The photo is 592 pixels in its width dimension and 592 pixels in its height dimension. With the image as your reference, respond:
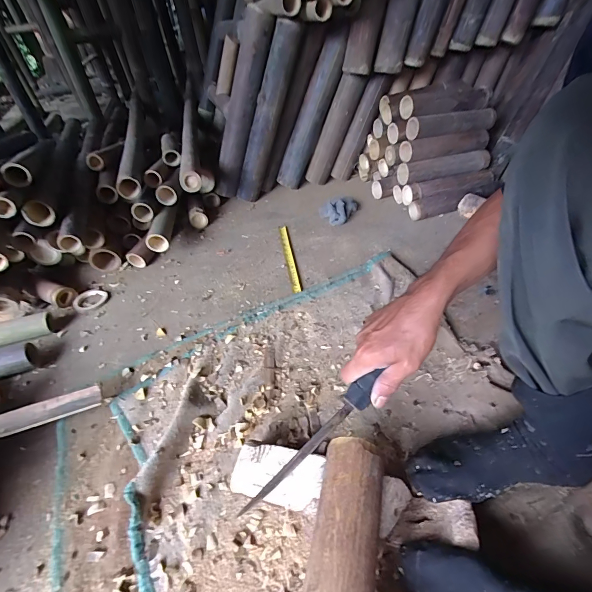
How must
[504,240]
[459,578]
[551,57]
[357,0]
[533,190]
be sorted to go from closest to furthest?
[533,190], [504,240], [459,578], [357,0], [551,57]

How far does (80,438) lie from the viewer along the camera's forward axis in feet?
1.90

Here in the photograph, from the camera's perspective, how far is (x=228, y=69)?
1204 millimetres

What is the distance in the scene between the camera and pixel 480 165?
98.4cm

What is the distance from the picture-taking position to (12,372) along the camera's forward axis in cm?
67.0

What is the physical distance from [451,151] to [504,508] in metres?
0.86

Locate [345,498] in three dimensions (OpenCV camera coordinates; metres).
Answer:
(0.054, 0.221, 0.380)

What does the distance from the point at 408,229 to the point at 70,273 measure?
919mm

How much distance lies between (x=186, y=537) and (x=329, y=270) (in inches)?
23.31

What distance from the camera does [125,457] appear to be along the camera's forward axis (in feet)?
1.79

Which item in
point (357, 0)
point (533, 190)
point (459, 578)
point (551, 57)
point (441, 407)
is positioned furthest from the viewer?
point (551, 57)

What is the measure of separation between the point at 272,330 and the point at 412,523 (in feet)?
1.32

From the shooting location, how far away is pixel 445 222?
943mm

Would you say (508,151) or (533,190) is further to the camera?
(508,151)

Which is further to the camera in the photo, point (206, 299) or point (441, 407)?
point (206, 299)

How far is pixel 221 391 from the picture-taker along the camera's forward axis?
0.62 meters

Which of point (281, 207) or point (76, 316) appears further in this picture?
point (281, 207)

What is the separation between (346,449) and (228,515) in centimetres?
20.3

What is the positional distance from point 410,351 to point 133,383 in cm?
51.5

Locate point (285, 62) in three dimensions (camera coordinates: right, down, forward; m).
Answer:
(-0.027, -0.622, 0.926)

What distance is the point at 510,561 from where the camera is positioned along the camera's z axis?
16.39 inches

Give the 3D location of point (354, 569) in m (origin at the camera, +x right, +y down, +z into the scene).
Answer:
(0.058, 0.267, 0.340)

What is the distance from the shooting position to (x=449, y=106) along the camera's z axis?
93.9 centimetres
